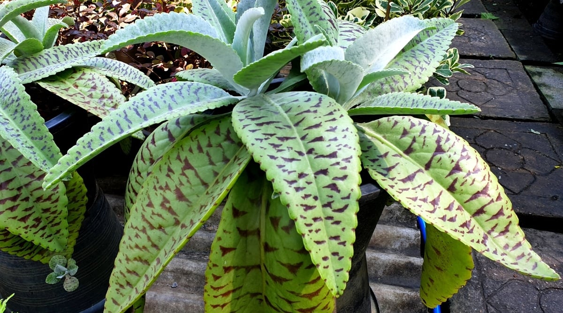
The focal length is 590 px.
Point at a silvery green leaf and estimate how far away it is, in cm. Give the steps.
Location: (140, 118)
Endpoints: (45, 176), (219, 88)
Span in pixels = √((219 − 45)² + (176 − 88)²) = 195 px
True span ≈ 23.3 cm
Distance = focal length × true span ÷ span in pixels = 590 × 23.3 ÷ 195 = 70.5 cm
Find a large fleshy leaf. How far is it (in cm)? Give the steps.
Location: (308, 170)
Endpoints: (278, 94), (347, 279)
Span in pixels = √((347 − 278)² + (279 − 94)²) = 197 px
True span ≈ 21.9 cm
Distance = focal length × true span ÷ span in pixels = 590 × 21.9 ÷ 197 = 65.6 cm
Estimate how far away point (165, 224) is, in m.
0.725
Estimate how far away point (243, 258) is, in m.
0.757
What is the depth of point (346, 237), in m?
0.633
